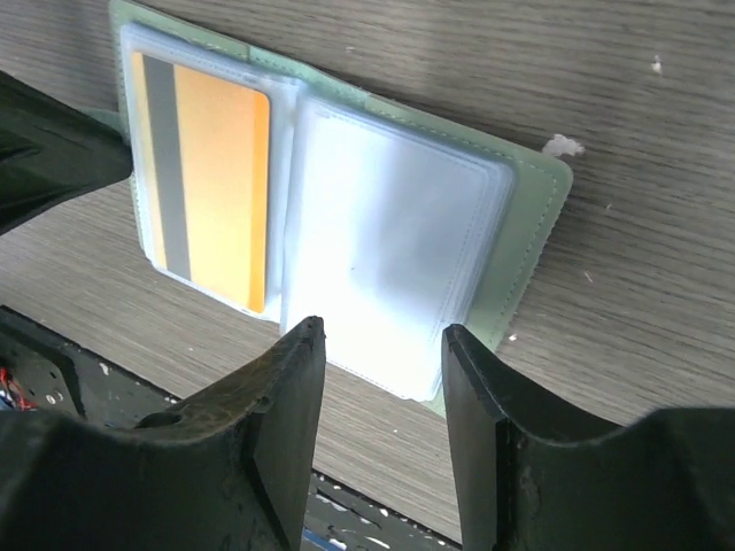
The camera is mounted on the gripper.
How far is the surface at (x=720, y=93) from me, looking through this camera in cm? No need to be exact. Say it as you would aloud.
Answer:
Ten centimetres
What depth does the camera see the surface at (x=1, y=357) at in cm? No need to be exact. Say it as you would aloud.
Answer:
Thirty-six centimetres
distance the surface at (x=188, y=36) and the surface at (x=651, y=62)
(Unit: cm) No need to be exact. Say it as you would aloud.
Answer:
Fourteen centimetres
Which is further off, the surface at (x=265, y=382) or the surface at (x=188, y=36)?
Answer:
The surface at (x=188, y=36)
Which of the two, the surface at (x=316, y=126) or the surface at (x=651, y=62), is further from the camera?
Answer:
The surface at (x=316, y=126)
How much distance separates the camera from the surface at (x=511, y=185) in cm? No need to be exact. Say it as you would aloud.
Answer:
Thirteen centimetres
